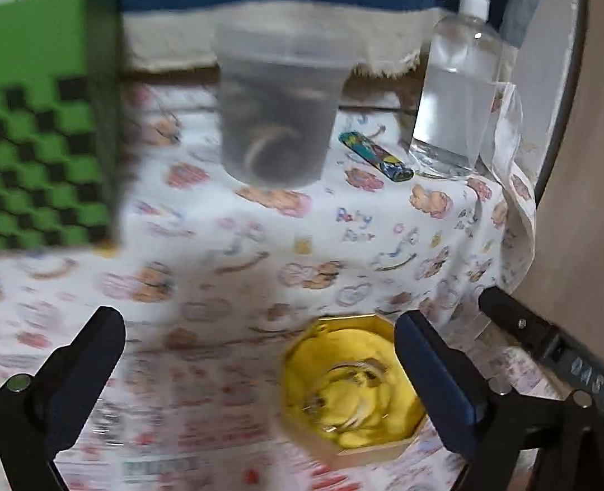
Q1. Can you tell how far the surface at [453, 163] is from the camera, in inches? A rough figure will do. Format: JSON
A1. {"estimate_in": 12}

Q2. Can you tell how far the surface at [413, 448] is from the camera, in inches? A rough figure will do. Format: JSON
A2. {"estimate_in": 9}

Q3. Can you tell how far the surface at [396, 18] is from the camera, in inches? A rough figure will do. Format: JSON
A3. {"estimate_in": 8}

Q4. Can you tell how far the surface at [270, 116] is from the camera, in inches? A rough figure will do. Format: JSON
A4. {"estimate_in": 8}

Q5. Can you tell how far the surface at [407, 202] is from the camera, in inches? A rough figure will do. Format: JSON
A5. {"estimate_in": 10}

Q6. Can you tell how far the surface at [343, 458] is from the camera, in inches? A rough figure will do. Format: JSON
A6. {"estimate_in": 8}

